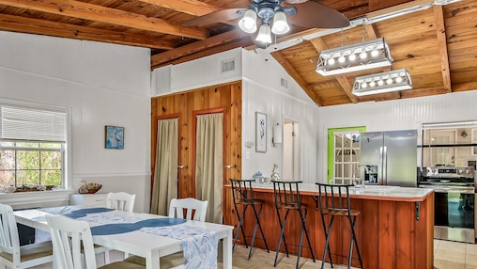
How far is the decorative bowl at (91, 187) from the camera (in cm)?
480.5
